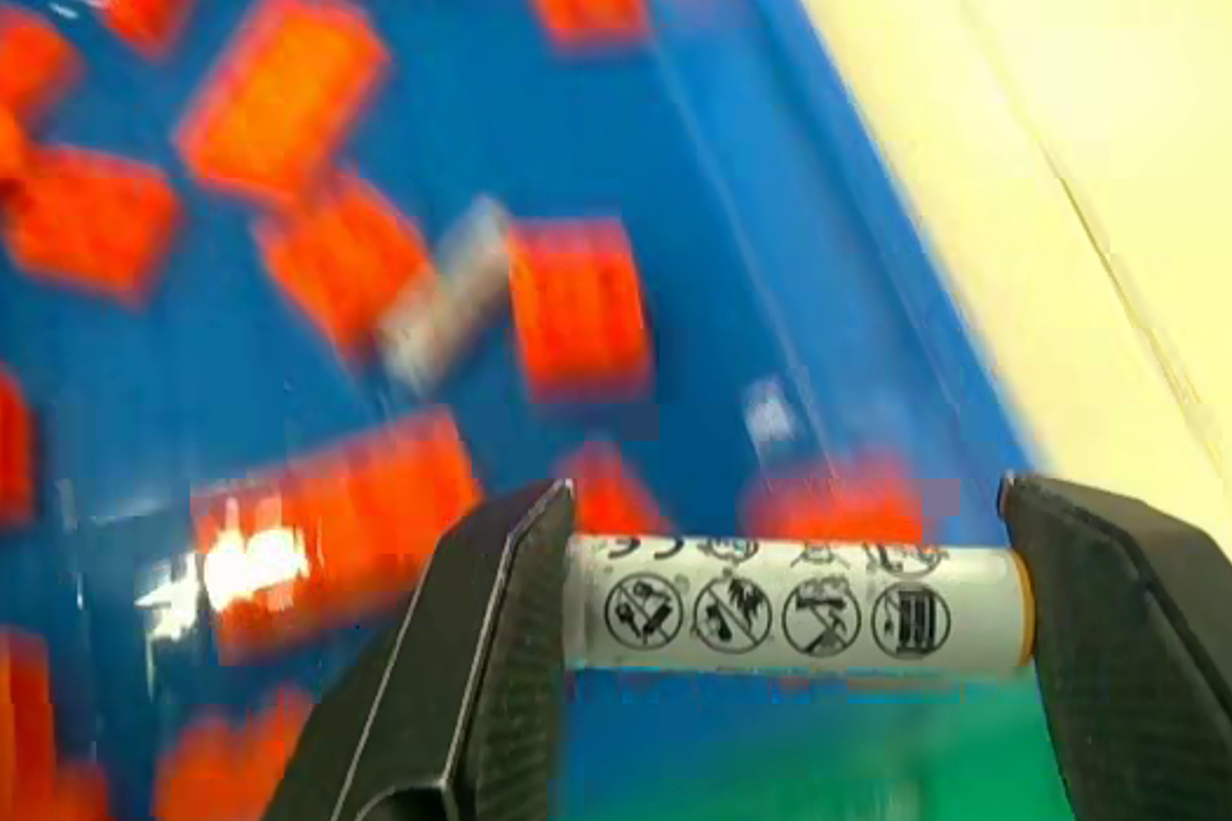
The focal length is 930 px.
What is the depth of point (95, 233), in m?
0.225
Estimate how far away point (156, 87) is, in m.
0.245
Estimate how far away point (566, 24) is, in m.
0.254
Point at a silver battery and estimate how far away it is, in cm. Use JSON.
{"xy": [651, 604], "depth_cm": 9.4}
